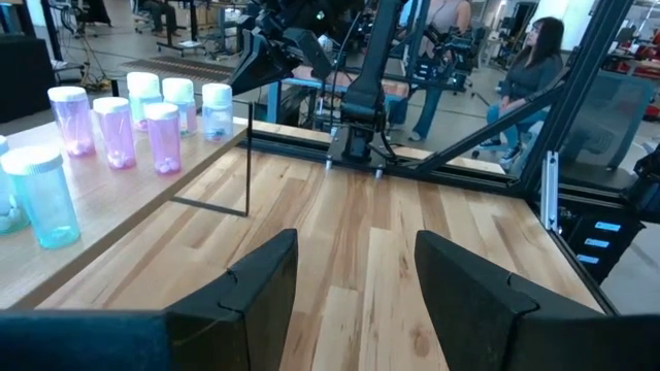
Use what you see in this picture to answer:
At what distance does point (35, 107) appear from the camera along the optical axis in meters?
2.667

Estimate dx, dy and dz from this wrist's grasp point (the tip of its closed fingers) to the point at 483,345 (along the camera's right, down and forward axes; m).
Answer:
(0.022, 0.014, -0.040)

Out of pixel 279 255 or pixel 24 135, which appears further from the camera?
pixel 24 135

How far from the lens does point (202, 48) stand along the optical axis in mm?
4775

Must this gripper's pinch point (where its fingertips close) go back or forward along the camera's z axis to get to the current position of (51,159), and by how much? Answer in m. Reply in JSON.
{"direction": "forward", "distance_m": 0.085}

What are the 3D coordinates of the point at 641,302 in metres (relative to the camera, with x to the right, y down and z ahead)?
(1.599, 0.591, 1.707)

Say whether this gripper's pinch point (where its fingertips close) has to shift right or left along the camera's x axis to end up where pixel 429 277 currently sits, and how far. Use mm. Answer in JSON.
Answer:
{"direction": "right", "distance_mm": 17}

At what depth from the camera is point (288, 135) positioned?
78.4 cm

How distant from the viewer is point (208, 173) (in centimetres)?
61.5

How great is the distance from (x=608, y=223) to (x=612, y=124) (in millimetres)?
1937

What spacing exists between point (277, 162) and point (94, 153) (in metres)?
0.382

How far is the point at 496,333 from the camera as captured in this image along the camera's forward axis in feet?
0.214

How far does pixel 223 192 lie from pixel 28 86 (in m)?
3.095

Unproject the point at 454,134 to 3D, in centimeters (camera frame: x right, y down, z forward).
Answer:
(114.2, -50.3, 311.8)

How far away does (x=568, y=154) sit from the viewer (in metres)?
2.197

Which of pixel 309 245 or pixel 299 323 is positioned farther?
pixel 309 245

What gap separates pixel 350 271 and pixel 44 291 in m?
0.316

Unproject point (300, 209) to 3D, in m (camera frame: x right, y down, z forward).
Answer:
(-0.052, 0.036, 0.551)

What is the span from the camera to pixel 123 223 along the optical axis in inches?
9.83

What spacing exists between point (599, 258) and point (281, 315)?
0.862 metres

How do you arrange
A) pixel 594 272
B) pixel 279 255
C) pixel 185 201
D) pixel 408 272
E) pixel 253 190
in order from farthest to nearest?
pixel 594 272 → pixel 253 190 → pixel 185 201 → pixel 408 272 → pixel 279 255

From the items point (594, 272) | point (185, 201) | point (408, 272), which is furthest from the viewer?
point (594, 272)

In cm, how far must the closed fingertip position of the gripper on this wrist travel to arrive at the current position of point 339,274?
33.5

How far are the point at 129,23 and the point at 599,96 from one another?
5.796 m

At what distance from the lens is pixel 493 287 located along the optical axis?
2.69 inches

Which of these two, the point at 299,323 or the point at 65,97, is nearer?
the point at 65,97

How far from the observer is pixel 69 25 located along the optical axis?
3844 mm
